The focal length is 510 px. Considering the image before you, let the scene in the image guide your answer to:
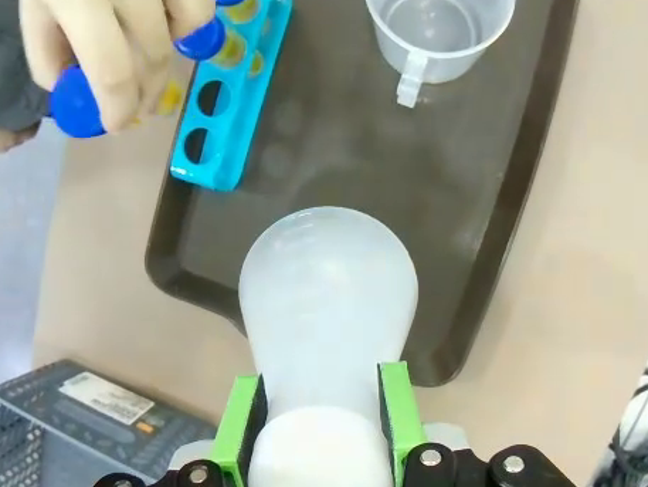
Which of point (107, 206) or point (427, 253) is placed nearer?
point (427, 253)

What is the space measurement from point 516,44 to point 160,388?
45.8 centimetres

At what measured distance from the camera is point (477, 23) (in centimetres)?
38.8

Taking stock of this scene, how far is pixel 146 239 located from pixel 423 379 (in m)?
0.28

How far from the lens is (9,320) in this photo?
155.7 centimetres

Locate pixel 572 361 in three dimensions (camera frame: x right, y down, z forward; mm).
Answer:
(227, 104, 424)

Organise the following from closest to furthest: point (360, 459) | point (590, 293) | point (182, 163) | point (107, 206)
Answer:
point (360, 459)
point (182, 163)
point (590, 293)
point (107, 206)

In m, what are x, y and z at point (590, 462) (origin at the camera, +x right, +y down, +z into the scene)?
(0.268, 0.211, 0.431)

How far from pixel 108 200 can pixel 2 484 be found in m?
0.33

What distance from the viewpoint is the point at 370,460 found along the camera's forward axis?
0.12 m

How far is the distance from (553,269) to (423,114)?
0.17 m

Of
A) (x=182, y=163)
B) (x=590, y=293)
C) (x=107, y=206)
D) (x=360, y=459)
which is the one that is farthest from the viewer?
(x=107, y=206)

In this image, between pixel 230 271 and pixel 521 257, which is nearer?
pixel 521 257

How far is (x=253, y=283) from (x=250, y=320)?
1.7cm

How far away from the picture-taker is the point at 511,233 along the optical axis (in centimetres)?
38.6

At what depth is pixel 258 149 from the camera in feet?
1.42

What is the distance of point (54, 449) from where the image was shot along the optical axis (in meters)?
0.50

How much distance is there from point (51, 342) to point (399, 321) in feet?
1.48

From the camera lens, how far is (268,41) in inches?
15.55

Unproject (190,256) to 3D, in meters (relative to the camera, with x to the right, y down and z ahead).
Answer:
(-0.120, 0.011, 0.454)

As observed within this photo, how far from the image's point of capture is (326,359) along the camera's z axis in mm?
149

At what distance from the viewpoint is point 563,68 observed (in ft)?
1.19

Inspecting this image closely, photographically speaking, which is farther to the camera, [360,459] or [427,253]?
[427,253]
